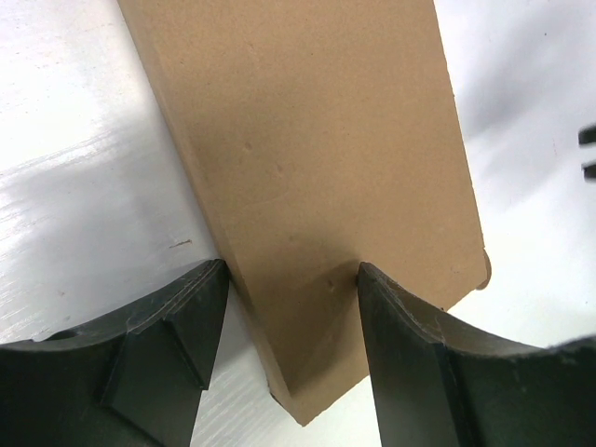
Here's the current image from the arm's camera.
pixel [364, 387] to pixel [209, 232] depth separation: 5.1 centimeters.
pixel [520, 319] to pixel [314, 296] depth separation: 13.2 centimeters.
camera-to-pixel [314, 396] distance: 14.7 centimeters.
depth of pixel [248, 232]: 12.8 centimeters.
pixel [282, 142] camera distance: 13.1 centimeters.
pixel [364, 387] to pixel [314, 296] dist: 8.5 centimeters.
